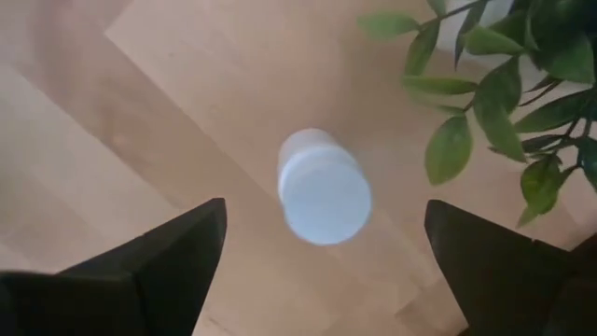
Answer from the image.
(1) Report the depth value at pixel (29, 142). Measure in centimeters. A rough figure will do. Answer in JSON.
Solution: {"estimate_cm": 18}
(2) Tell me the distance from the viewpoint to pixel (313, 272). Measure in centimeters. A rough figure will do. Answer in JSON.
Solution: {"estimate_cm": 22}
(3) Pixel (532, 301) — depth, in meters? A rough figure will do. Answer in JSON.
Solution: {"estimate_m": 0.06}
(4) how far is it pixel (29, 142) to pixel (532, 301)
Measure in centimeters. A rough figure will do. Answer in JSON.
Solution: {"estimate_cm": 24}
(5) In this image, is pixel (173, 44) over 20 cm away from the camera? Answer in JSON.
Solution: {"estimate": false}
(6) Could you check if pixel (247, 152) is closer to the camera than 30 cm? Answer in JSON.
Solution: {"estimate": true}
